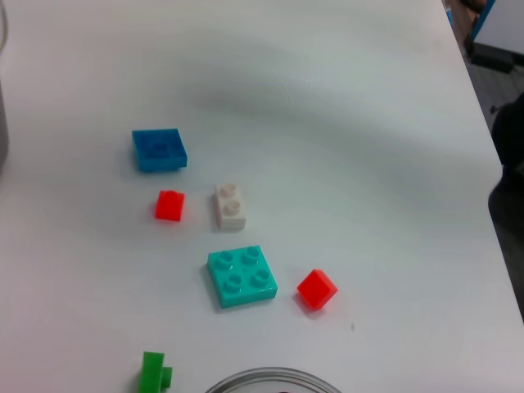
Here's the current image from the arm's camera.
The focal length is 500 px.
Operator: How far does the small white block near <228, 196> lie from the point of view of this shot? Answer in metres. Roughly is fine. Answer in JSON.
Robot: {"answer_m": 0.32}
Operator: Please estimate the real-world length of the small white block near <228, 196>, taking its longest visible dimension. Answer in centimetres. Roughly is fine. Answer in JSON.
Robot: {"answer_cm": 3}
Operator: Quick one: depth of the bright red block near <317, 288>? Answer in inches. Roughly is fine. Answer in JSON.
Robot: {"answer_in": 11}
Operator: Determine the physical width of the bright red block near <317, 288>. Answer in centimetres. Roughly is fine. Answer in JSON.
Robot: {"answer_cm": 2}
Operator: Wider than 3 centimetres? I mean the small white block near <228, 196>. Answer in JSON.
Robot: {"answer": false}
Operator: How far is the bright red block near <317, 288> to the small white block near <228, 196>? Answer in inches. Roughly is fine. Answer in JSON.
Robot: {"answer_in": 3}
